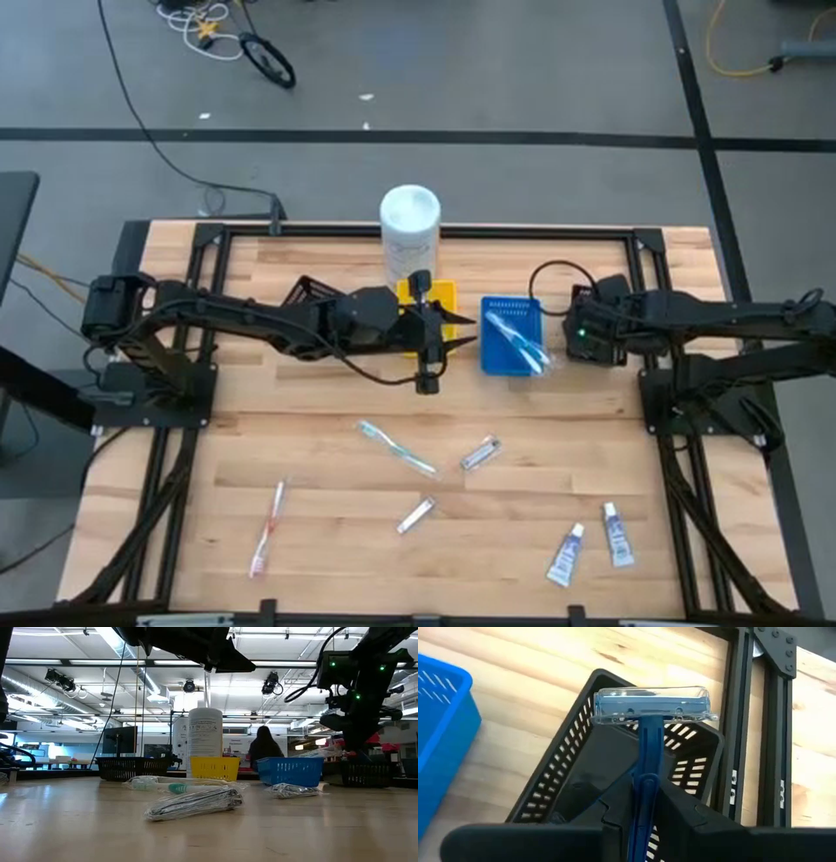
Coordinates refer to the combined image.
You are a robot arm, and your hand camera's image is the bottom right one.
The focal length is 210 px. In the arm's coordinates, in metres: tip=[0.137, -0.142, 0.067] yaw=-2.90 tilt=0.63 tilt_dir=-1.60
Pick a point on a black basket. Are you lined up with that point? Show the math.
Black basket: at (581, 780)
Going straight down, the gripper lands at: (618, 788)
Gap right in the picture ≈ -0.033 m
Gap up in the picture ≈ 0.006 m
Picture right, in the arm's axes = (cos(yaw), sin(yaw)) = (cos(-2.90), sin(-2.90)) = (-0.971, -0.239)
Picture up, in the arm's axes = (-sin(yaw), cos(yaw)) = (0.239, -0.971)
Move = gap right × picture right + gap up × picture up = -0.033 × (-0.971, -0.239) + 0.006 × (0.239, -0.971) = (0.033, 0.002) m
Goal = tip + move = (0.137, -0.142) + (0.033, 0.002) = (0.170, -0.140) m
Distance to move = √(0.033² + 0.002²) = 0.033 m
Lined up (within 0.02 m)? 0.033 ≥ 0.02, so no
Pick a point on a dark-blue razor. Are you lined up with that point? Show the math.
Dark-blue razor: at (647, 725)
Going straight down, the gripper lands at: (618, 788)
Gap right in the picture ≈ -0.010 m, ignoring height (the point only appears right of the landing spot because of the viewpoint)
Gap up in the picture ≈ 0.017 m
Picture right, in the arm's axes = (cos(yaw), sin(yaw)) = (cos(-2.90), sin(-2.90)) = (-0.971, -0.239)
Picture up, in the arm's axes = (-sin(yaw), cos(yaw)) = (0.239, -0.971)
Move = gap right × picture right + gap up × picture up = -0.010 × (-0.971, -0.239) + 0.017 × (0.239, -0.971) = (0.014, -0.014) m
Goal = tip + move = (0.137, -0.142) + (0.014, -0.014) = (0.151, -0.156) m
Distance to move = √(0.014² + (-0.014)²) = 0.01980 m
Lined up (within 0.02 m)? 0.01980 < 0.02, so yes
